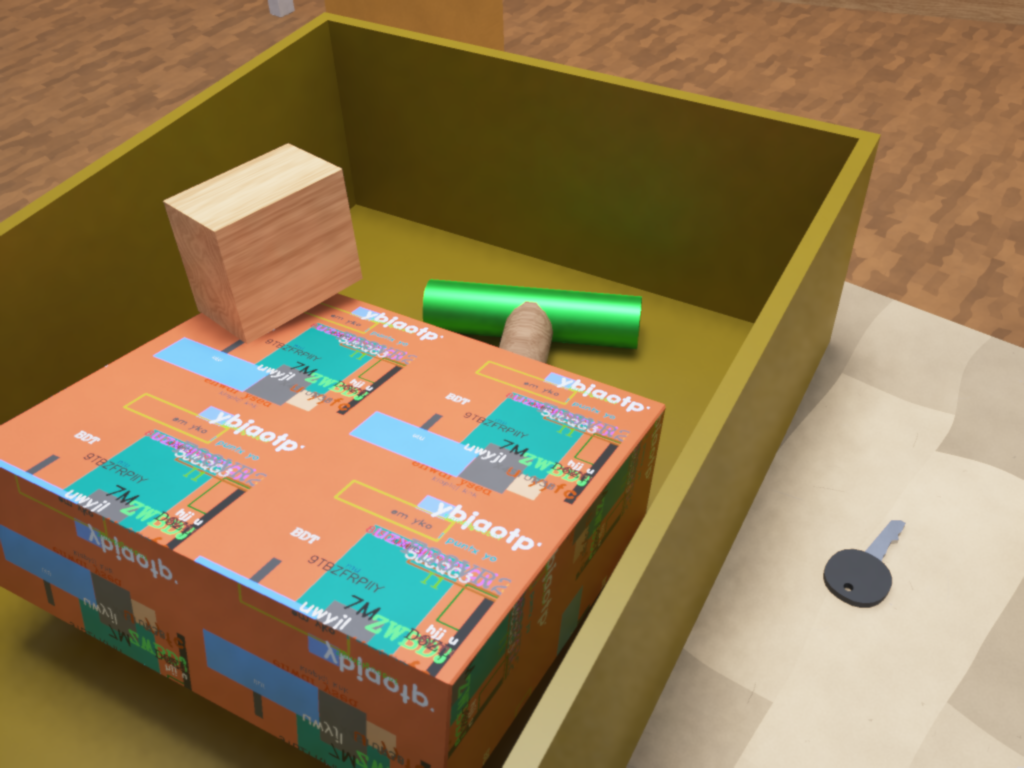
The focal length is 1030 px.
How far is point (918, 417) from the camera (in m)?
0.491
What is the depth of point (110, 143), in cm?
226.1
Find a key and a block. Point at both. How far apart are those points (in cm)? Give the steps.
Key: at (863, 570), depth: about 42.3 cm
Block: at (266, 240), depth: about 40.8 cm
Offset in the image plane: about 27.7 cm
Depth offset = 42.3 - 40.8 = 1.5 cm
Total distance = sqrt(offset in the image plane^2 + depth offset^2) = sqrt(27.7^2 + 1.5^2) = 27.7 cm
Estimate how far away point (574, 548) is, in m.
0.352
